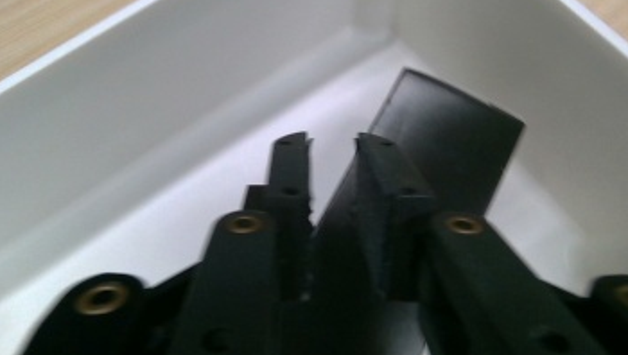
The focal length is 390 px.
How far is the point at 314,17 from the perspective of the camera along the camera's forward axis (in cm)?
19.3

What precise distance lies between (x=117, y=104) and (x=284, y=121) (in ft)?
0.26

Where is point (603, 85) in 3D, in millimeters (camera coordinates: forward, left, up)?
(131, -97, 31)

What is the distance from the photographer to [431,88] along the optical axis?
0.15m

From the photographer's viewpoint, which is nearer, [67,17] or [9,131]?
[9,131]

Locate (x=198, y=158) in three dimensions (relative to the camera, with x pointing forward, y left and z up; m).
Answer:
(0.203, 0.061, 0.010)

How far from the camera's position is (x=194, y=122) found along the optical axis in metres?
0.20

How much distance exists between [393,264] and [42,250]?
0.19 metres

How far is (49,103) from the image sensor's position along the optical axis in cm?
14.4

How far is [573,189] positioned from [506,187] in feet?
0.09

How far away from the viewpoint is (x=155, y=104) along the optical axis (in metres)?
0.18

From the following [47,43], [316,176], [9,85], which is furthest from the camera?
[47,43]

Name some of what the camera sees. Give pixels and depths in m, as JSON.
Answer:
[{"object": "tray wall", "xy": [148, 86], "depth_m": 0.167}]

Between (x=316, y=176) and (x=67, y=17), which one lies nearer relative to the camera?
(x=316, y=176)

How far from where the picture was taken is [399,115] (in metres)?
0.14

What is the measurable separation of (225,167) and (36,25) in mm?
159

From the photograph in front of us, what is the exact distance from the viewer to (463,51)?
0.584ft

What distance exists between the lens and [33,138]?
0.502 ft
